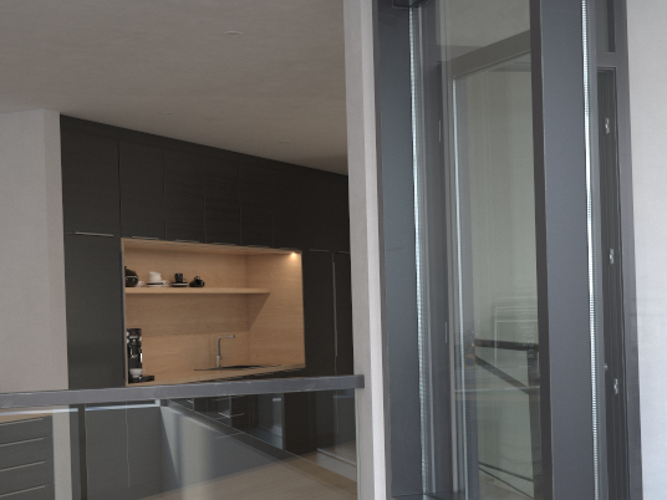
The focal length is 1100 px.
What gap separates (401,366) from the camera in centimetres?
402

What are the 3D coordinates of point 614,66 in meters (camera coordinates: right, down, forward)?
(0.71, -0.46, 2.77)

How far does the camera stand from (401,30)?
409 centimetres

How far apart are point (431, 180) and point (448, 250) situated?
0.95 feet

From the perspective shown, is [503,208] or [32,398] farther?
[32,398]

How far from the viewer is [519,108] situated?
3268 millimetres

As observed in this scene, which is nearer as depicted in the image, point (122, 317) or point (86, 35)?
point (86, 35)

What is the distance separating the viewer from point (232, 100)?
718 centimetres

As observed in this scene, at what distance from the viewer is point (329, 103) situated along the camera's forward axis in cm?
736

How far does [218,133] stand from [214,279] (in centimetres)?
194

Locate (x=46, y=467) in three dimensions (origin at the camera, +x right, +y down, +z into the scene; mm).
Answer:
(-972, 739, 3785)

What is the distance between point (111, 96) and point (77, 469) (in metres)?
3.64

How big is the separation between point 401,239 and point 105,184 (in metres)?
4.27

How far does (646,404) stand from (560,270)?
43 cm

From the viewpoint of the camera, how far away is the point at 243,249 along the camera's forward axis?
9492 mm

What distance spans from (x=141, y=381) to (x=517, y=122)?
540 centimetres

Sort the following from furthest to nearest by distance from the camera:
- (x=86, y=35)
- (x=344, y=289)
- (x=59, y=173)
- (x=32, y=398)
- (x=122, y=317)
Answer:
1. (x=344, y=289)
2. (x=122, y=317)
3. (x=59, y=173)
4. (x=86, y=35)
5. (x=32, y=398)

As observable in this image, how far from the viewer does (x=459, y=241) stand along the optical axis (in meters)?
3.69

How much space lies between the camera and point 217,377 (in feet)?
29.4

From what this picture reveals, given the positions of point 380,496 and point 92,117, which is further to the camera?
point 92,117

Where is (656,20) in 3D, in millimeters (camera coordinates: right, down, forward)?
(761, -540, 2593)

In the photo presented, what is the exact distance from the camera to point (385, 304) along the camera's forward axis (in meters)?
4.02

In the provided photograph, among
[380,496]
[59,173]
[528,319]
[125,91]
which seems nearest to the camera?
[528,319]
